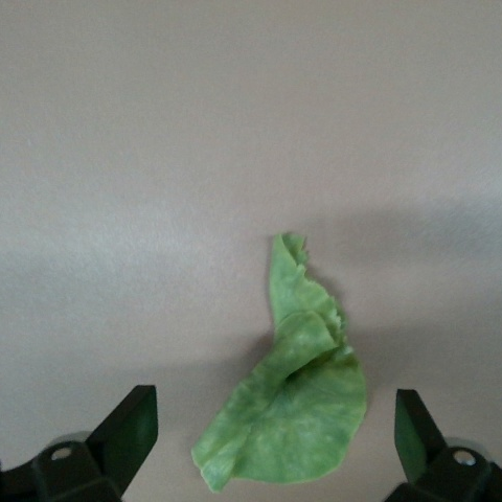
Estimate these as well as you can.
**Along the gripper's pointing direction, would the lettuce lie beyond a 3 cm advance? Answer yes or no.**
Yes

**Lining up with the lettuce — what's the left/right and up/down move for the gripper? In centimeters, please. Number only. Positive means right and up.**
(+0, -4)

